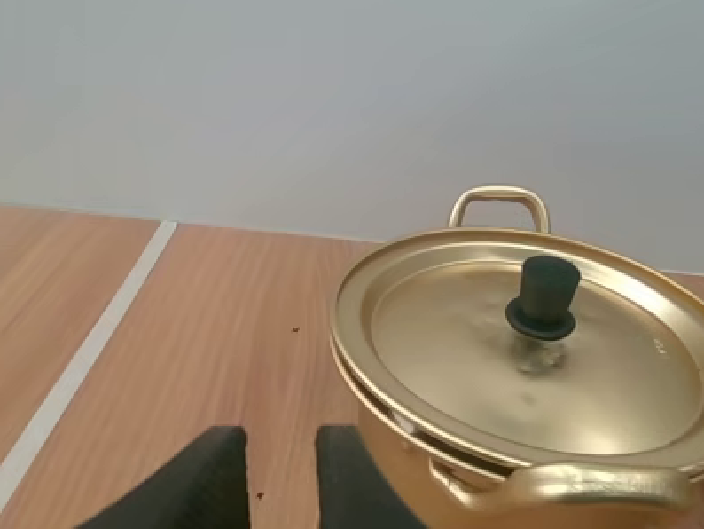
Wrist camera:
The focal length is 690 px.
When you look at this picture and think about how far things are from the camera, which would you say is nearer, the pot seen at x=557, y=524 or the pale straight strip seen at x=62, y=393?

The pot, by the look of it.

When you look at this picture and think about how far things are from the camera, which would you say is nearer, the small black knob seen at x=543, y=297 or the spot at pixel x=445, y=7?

The small black knob seen at x=543, y=297, by the look of it.

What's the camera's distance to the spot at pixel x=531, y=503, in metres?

The spot at pixel x=531, y=503 sits about 0.192 m away.

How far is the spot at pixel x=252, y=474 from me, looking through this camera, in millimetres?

296 mm or so.

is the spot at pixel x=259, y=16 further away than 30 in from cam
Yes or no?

no

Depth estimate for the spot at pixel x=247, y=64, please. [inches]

Estimated at 17.1 in.

